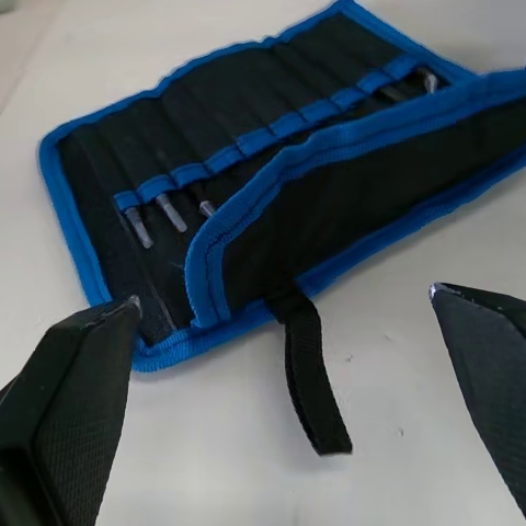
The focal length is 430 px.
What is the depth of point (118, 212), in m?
0.194
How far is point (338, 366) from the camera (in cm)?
15.1
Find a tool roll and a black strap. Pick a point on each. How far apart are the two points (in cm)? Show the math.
Tool roll: pixel (333, 202), depth ≈ 15.4 cm
Black strap: pixel (311, 374), depth ≈ 14.4 cm
Offset in the image plane ≈ 6.0 cm
Depth offset = 15.4 - 14.4 = 1.0 cm
Straight-line distance = sqrt(offset in the image plane^2 + depth offset^2) = sqrt(6.0^2 + 1.0^2) = 6.1 cm
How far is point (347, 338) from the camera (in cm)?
15.7
